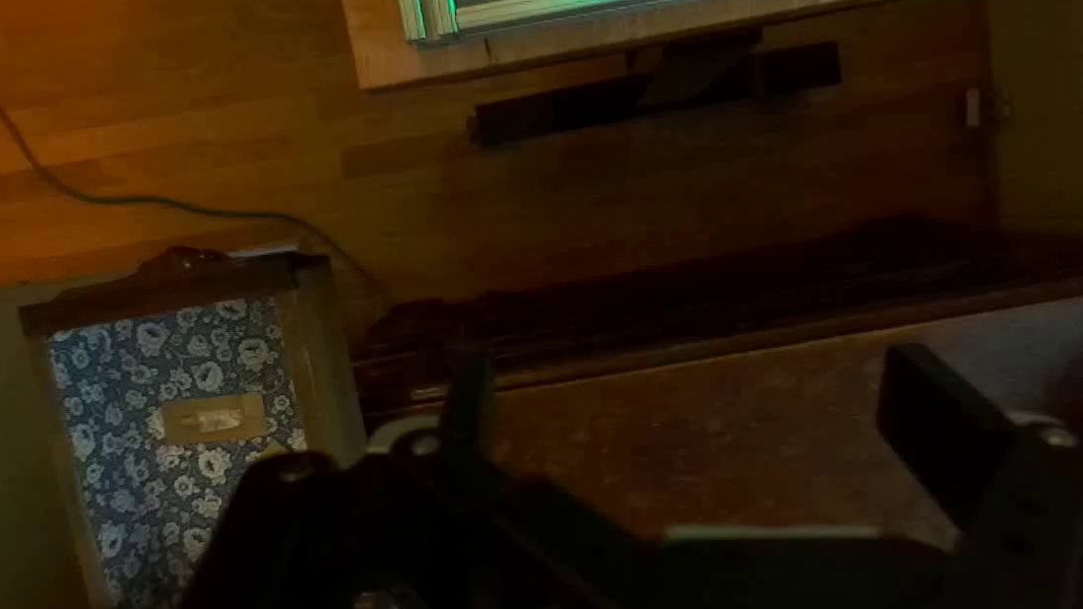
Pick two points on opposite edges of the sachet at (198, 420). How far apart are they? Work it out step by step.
Actual span ≈ 7.5 cm
Opposite edges: (162, 424), (266, 415)
Span in pixels = √((266 - 162)² + (424 - 415)²) = 104 px
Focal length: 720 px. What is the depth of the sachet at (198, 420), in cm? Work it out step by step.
Depth = focal length × actual span / span in pixels = 720 × 7.5 / 104 = 51.9 cm
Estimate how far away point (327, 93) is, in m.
1.383
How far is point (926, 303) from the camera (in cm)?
53.0
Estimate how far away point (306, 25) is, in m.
1.369
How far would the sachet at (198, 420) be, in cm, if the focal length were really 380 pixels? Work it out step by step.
Depth = focal length × actual span / span in pixels = 380 × 7.5 / 104 = 27.4 cm
